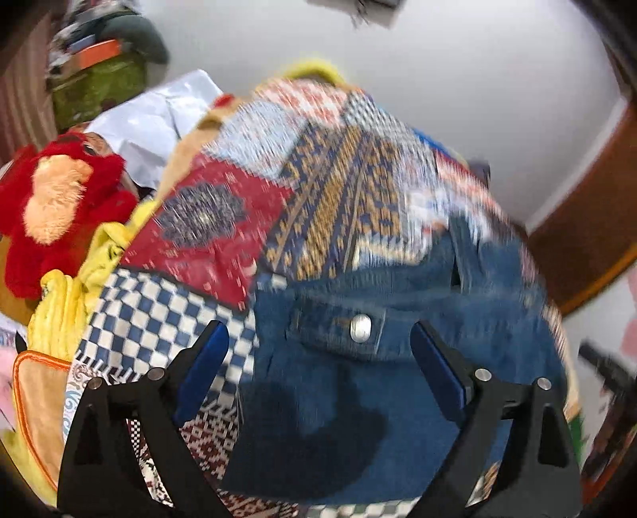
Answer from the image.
Please determine how far apart the surface at [415, 179] and the surface at [454, 198] are. Answer: About 84 mm.
Could you check which is nearer to the camera, the surface at [119, 169] or the surface at [415, 179]? Answer: The surface at [119, 169].
The surface at [120, 273] and the surface at [394, 122]: how much farther off is the second one? Answer: About 298 mm.
Along the viewing direction, how far away is the surface at [454, 198]? Answer: About 394 mm.
How far away from the viewer does the surface at [333, 424] sit? Answer: About 166 mm.
How much distance separates the camera from the surface at [346, 392]? Answer: About 186 mm.
Find the distance between the surface at [346, 392] and the surface at [120, 273]. Answer: About 240 mm.
